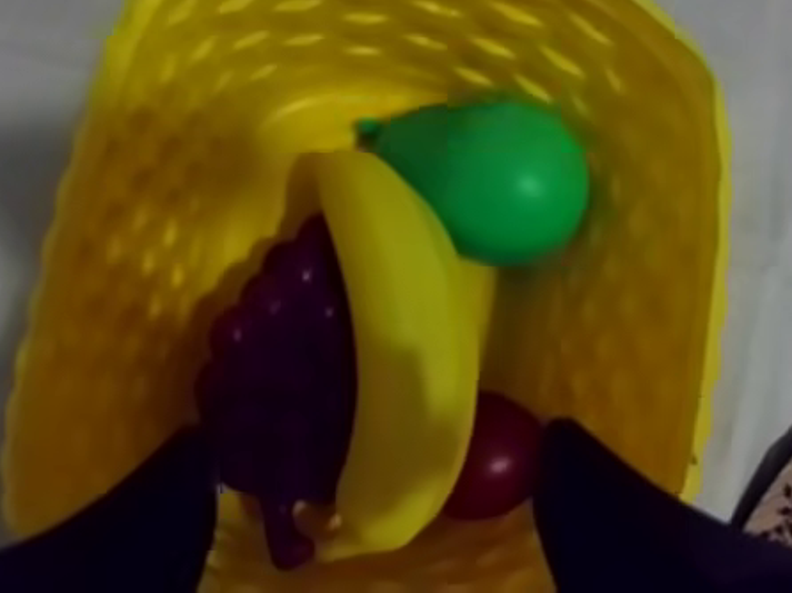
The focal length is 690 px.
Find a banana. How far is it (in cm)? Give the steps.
Position in the image: (396, 336)
Opposite edges: (399, 179), (406, 544)
Apparent size = √((406 - 399)² + (544 - 179)²) = 365 px
Real size ≈ 12.5 cm
Depth = focal length × real size / apparent size = 690 × 12.5 / 365 = 23.6 cm
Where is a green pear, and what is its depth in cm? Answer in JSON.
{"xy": [503, 176], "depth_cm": 24.2}
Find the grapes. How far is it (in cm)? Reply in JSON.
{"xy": [281, 370], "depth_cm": 23.0}
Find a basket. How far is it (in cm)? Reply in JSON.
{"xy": [620, 141], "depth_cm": 24.4}
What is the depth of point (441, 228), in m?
0.240
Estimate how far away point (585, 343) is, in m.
0.252
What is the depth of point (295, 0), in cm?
24.0
